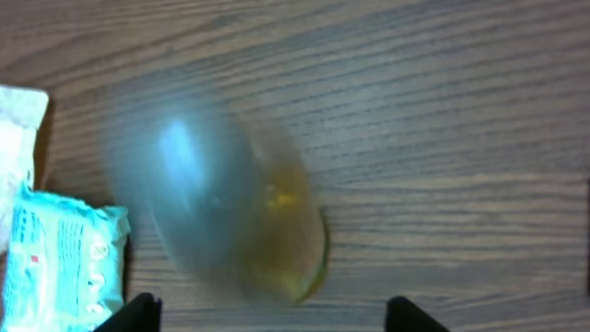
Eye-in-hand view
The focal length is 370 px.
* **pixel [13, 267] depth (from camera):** 217 mm
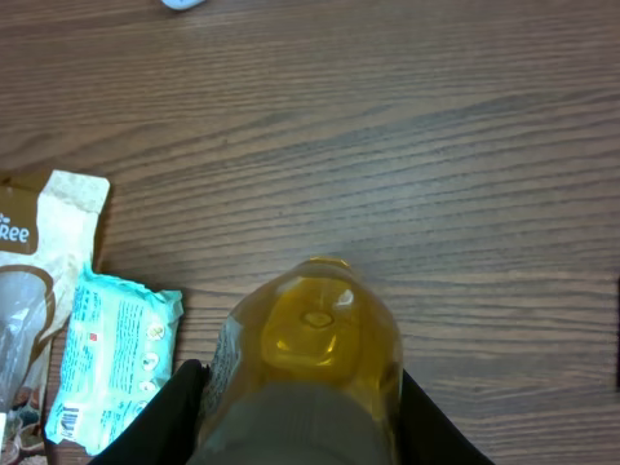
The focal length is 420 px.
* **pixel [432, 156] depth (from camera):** 285 mm
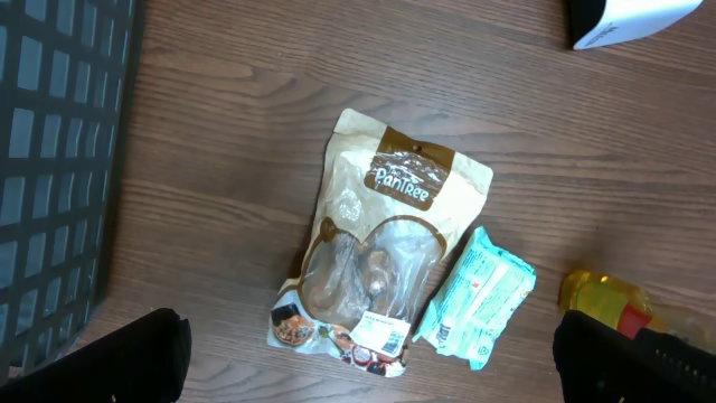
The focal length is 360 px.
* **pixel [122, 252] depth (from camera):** 339 mm
